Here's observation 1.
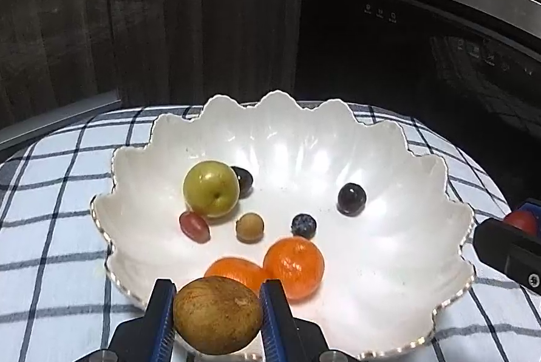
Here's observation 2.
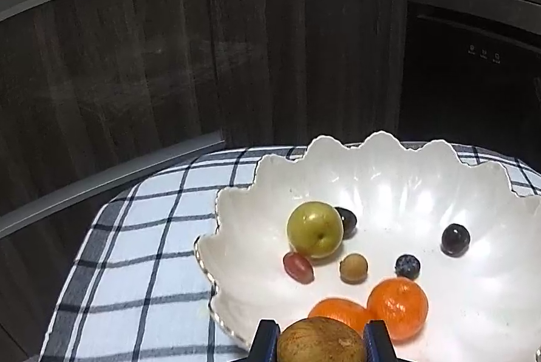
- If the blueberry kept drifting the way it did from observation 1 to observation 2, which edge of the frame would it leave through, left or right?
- right
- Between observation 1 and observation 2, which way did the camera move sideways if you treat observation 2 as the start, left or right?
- right
